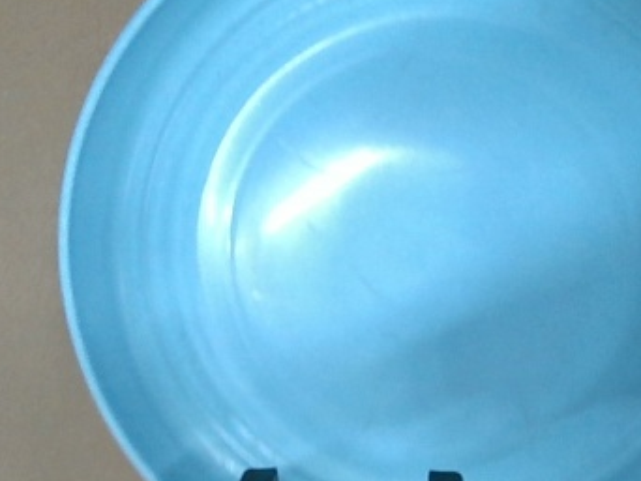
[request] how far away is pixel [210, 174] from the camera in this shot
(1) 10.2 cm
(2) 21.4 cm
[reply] 2
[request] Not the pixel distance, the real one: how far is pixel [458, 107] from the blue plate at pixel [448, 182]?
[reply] 2.1 cm
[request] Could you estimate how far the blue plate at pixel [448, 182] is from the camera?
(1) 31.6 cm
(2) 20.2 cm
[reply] 2
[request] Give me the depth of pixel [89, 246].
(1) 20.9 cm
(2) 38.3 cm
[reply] 1
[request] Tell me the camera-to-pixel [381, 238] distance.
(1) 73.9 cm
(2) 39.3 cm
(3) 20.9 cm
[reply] 3
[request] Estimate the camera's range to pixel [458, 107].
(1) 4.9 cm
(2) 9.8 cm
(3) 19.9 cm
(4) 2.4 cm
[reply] 3
